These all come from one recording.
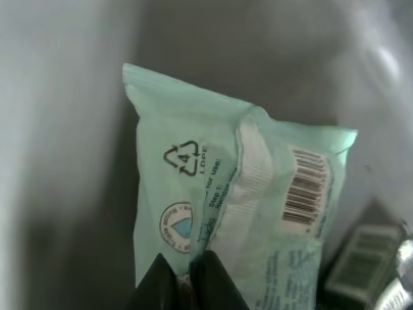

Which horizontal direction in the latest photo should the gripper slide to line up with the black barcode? Right
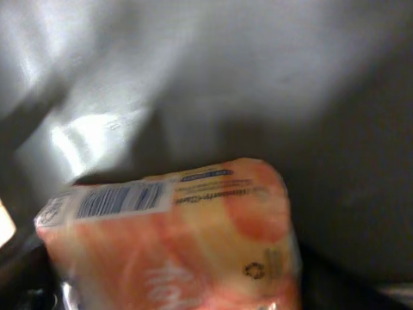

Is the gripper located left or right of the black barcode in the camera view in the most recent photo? Right
